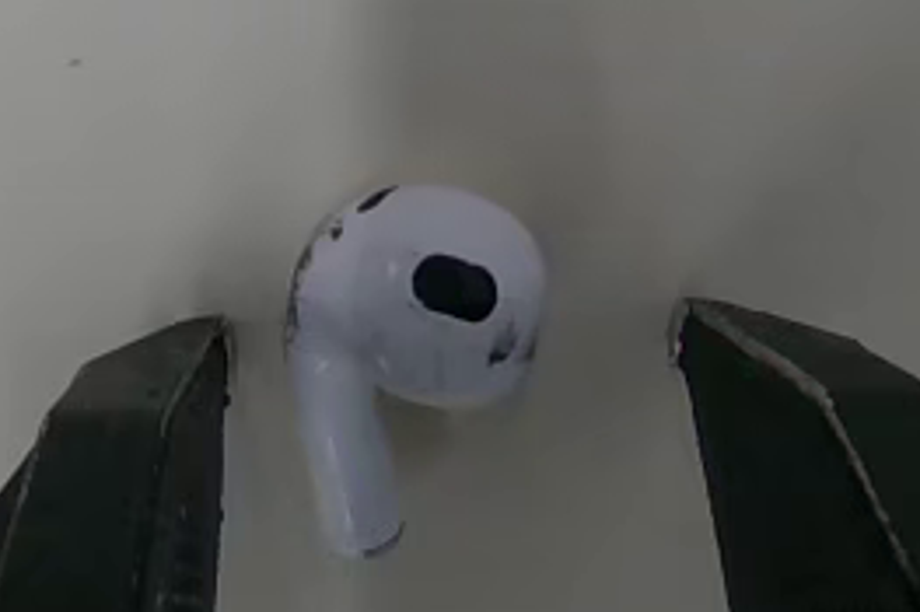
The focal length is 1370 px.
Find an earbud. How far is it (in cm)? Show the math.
Location: (428, 292)
Edge pixels: (308, 445), (496, 206)
Size in pixels = √((496 - 308)² + (445 - 206)²) = 304 px
Physical size ≈ 2.2 cm
Depth = focal length · physical size / size in pixels = 1370 · 2.2 / 304 = 9.9 cm
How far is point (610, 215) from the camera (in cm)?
9.7
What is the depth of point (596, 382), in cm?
10.1
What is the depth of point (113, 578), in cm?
6.7
